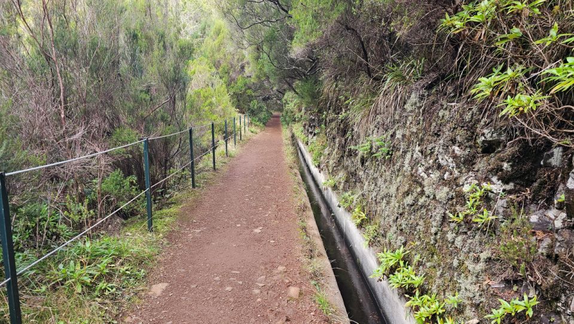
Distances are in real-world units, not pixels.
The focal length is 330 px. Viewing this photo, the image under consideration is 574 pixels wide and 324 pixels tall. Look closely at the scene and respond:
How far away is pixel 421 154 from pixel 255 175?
5.87 metres

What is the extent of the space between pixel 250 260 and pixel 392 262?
1.87 metres

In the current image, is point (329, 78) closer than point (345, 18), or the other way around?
point (345, 18)

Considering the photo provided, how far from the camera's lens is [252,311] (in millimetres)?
3434

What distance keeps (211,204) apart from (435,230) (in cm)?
453

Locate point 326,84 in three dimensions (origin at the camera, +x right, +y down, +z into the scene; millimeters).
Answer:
(1144, -2237, 9602)

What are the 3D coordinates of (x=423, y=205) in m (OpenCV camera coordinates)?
(1.51, 0.48, 3.69)

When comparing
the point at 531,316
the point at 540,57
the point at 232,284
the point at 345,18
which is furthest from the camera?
the point at 345,18

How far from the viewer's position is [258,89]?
2531 cm

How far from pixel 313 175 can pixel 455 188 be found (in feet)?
25.4

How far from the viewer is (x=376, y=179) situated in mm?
5191

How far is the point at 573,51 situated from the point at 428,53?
2.26 metres

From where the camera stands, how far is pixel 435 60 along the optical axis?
4359mm

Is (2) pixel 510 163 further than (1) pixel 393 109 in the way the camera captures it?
No

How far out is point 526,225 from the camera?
7.95ft

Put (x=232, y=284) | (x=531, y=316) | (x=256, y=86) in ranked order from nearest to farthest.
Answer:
(x=531, y=316), (x=232, y=284), (x=256, y=86)

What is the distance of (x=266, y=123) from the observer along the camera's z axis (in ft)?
90.9

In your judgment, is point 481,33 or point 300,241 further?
point 300,241

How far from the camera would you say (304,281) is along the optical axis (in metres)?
4.02

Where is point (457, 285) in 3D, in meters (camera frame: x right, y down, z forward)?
(1.45, 1.05, 2.85)

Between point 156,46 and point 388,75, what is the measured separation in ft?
15.7

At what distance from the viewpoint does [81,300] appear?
10.6 ft

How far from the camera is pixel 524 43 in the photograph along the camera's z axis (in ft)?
9.25
